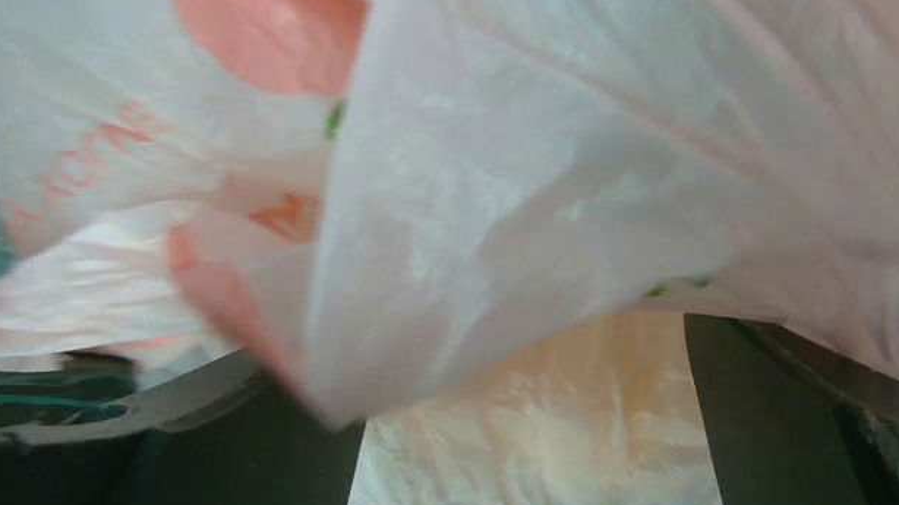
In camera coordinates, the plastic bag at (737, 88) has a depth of 5 inches.
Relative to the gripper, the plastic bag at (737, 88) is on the right.
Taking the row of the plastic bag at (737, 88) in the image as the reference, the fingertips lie below it.
